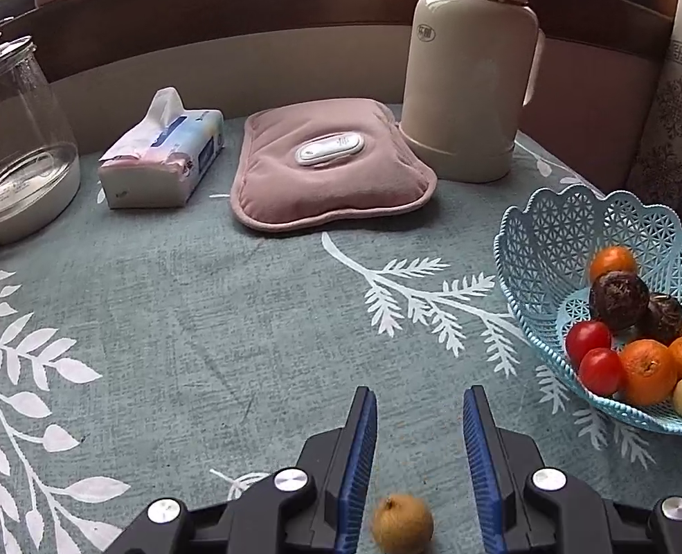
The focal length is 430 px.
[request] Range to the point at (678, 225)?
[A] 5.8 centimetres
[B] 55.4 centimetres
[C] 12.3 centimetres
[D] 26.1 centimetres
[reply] [D]
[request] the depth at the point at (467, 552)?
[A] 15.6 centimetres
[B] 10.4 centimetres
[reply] [A]
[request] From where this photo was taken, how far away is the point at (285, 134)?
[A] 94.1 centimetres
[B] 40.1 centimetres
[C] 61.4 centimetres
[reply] [B]
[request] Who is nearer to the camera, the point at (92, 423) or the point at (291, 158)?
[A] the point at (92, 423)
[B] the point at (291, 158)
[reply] [A]
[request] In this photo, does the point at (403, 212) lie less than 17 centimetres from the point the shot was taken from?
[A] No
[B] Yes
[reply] [A]
